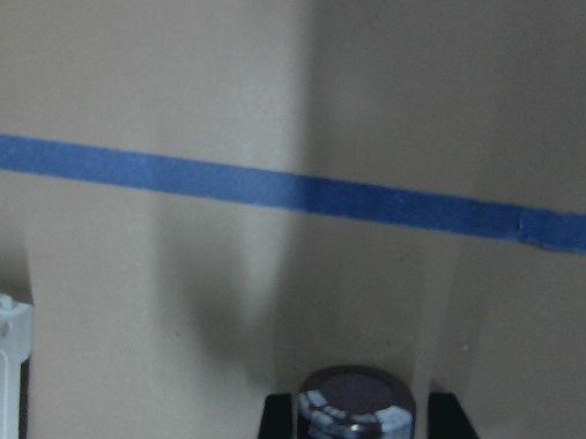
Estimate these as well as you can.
**For this image, determine the depth of the capacitor located at (x=356, y=431). (in centimetres) Reply in plain English.**
Estimated at 13.2cm.

**From the camera, how far is point (x=21, y=97) in centimetres? Reply in plain English.**
Maybe 15.1cm.

**what depth is point (x=215, y=79) at
(in centimetres) Reply in plain English.**
Looks like 14.2cm.

**Less than 7cm from the camera: is that where point (x=499, y=224) is? True or false?**
false

**what depth is point (x=163, y=209) at
(in centimetres) Reply in plain English.**
Its depth is about 15.2cm.

**What's the range from the camera to point (x=316, y=154) in centimetres? Reply in plain English.**
Maybe 14.2cm.

